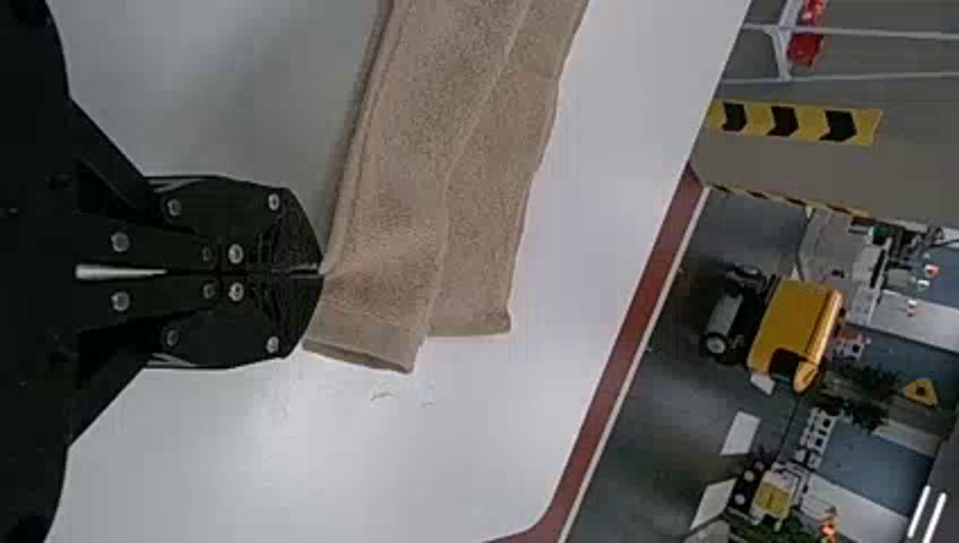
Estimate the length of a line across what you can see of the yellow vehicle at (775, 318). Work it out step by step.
Real span ≈ 74.1 cm
Edge pixels: (754, 373), (791, 278)
Span in the image = √((791 - 754)² + (373 - 278)²) = 102 px
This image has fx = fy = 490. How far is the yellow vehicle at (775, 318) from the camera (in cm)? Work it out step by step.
Depth = focal length · real span / span in the image = 490 · 74.1 / 102 = 356.0 cm
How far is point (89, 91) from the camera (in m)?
0.190
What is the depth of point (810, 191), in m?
2.310
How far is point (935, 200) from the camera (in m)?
1.957
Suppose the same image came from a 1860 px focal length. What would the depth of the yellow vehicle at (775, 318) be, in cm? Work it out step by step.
Depth = focal length · real span / span in the image = 1860 · 74.1 / 102 = 1351.2 cm
